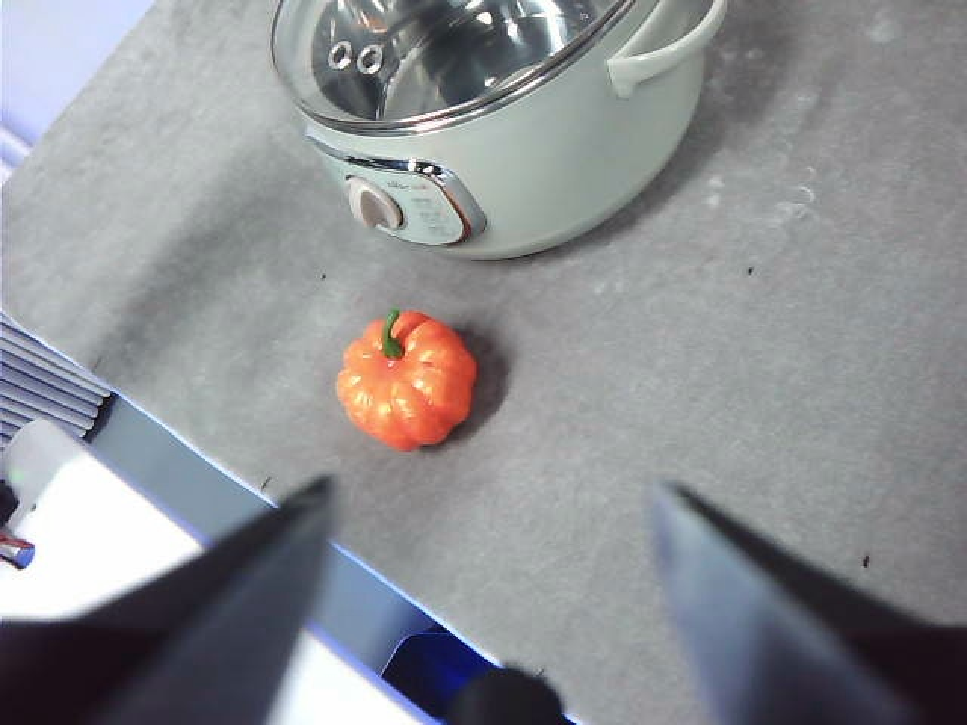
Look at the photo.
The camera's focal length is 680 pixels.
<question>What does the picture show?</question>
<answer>A small orange pumpkin sits on a grey surface near a pale green electric cooker, with blurry gripper fingers in the foreground.</answer>
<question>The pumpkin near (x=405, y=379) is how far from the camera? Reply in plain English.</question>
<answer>The pumpkin near (x=405, y=379) has a depth from the camera of 15.0 inches.</answer>
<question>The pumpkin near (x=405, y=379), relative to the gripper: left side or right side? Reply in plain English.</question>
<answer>From the hand's current position, the pumpkin near (x=405, y=379) is to the left.</answer>
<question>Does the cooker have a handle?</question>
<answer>Yes, it does.</answer>
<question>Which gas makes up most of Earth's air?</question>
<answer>Nitrogen makes up most of Earth's air.</answer>
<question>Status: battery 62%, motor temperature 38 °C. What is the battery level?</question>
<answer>The battery level is 62%.</answer>
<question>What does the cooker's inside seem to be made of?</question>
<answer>Shiny metal, likely stainless steel.</answer>
